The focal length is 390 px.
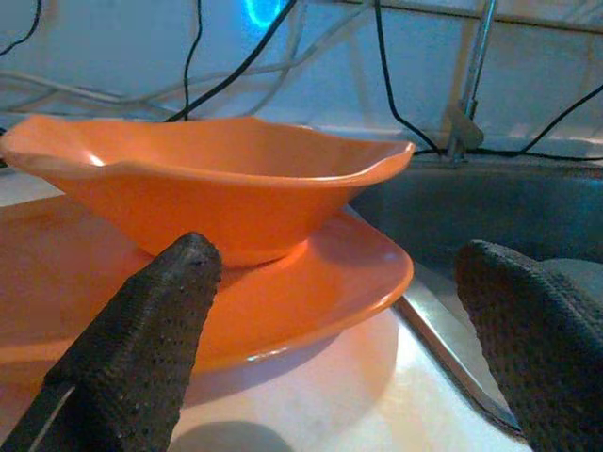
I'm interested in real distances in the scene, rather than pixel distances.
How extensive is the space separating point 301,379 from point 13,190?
28.9cm

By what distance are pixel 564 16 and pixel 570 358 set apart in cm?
66.1

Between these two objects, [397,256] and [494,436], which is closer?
[494,436]

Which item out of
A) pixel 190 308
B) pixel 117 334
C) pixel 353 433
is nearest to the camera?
pixel 117 334

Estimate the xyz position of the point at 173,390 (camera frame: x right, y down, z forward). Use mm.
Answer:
(-25, 31, 73)

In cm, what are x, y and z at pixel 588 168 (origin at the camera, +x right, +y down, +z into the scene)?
(44.7, -9.8, 59.2)

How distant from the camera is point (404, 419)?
128 mm

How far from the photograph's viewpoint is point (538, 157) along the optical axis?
642mm

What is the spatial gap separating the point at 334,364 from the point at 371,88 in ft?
1.566

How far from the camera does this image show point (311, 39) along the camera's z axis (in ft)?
1.621

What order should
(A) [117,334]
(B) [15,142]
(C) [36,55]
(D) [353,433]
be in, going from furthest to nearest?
(C) [36,55], (B) [15,142], (D) [353,433], (A) [117,334]

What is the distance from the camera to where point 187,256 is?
0.278 feet

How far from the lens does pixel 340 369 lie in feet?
0.483

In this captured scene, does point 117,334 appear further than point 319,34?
No

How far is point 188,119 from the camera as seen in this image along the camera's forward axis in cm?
50.6

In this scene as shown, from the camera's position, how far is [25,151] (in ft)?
0.536

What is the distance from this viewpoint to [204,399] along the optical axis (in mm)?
131

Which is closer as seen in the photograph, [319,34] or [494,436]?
[494,436]

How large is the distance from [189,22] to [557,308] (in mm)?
500

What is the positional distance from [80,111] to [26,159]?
0.393 m

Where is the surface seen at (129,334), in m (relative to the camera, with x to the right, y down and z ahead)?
(-0.028, 0.017, 0.061)

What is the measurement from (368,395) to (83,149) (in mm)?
220

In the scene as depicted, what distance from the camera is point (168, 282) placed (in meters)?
0.073
